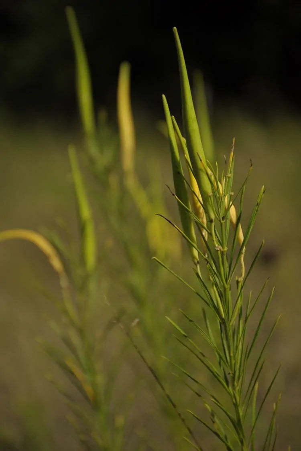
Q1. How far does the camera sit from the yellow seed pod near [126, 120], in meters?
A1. 0.525 m

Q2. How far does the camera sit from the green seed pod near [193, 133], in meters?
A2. 0.328 m

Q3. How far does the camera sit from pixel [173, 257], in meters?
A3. 0.640 m

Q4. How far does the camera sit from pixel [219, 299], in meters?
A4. 0.351 m

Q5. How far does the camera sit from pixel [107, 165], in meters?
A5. 0.575 m

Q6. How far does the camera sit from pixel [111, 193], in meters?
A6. 0.575 m

